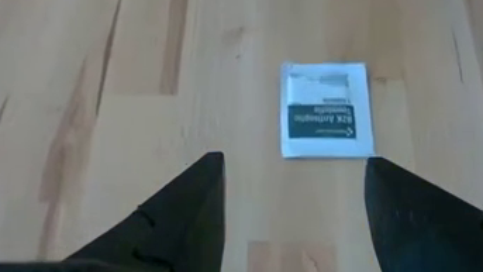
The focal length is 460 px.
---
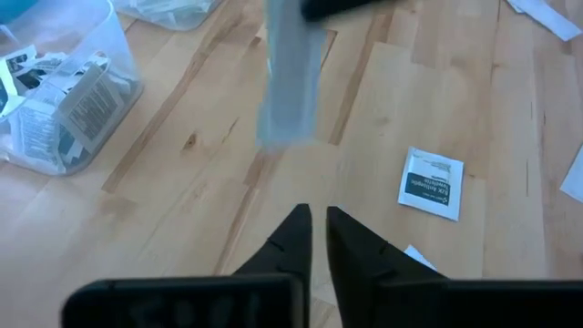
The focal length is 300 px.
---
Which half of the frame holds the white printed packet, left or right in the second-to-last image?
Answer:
right
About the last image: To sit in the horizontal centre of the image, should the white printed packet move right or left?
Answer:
left
